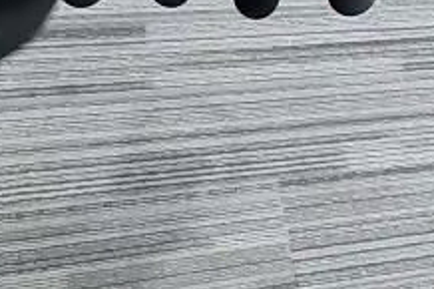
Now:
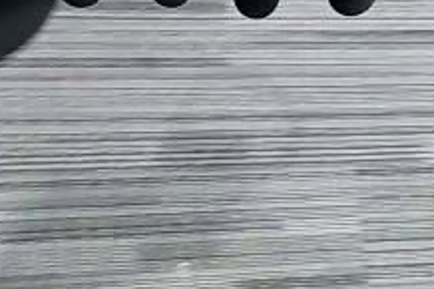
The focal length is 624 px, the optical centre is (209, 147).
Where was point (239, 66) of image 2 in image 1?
[162, 88]
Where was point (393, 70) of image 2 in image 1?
[309, 83]
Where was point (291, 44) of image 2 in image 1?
[213, 64]
